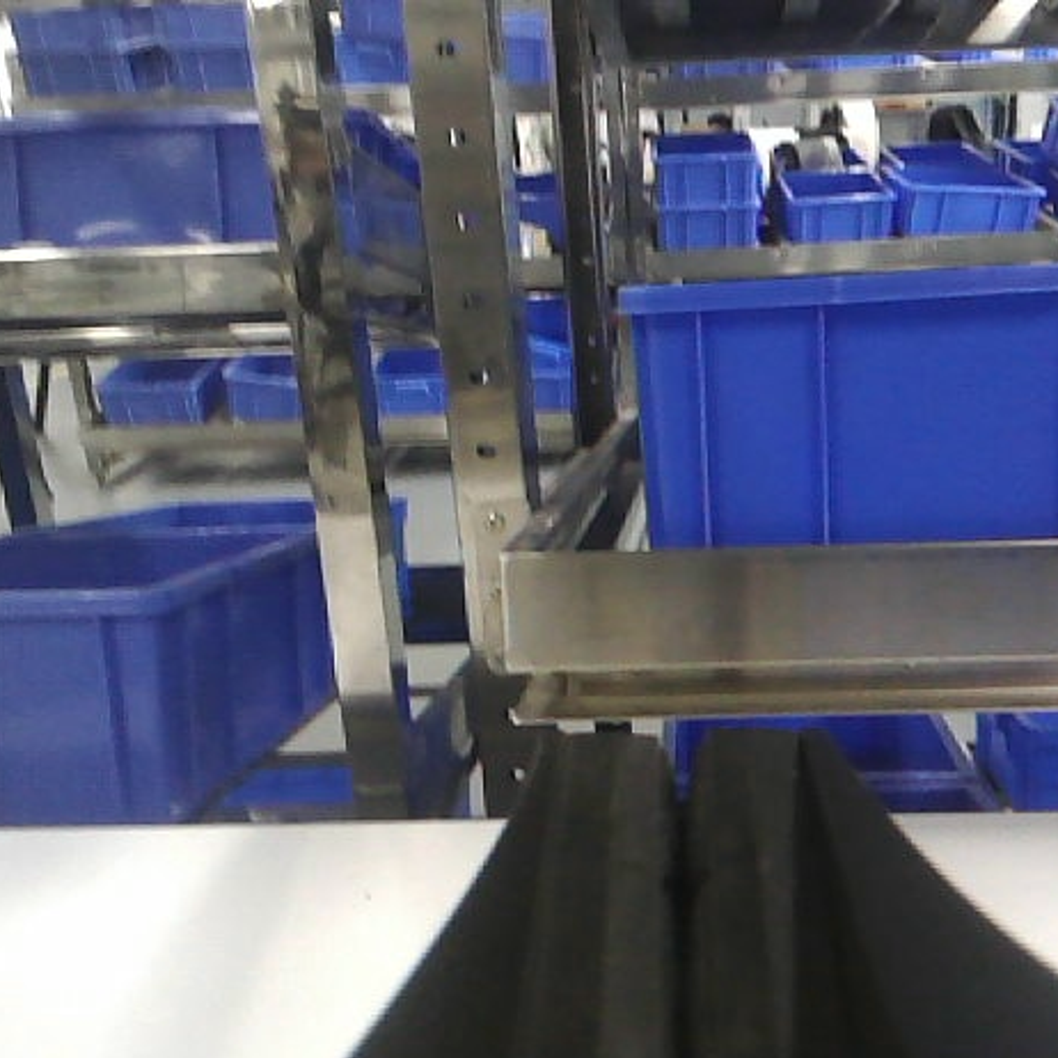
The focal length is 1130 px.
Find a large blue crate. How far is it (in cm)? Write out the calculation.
Location: (1052, 399)
Edge pixels: (950, 271), (963, 537)
Size in pixels = √((963 - 950)² + (537 - 271)²) = 266 px
Physical size ≈ 14.8 cm
Depth = focal length × physical size / size in pixels = 1130 × 14.8 / 266 = 62.9 cm
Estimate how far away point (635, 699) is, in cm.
67.6
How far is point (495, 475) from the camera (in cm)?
75.0
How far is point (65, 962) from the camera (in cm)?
58.3
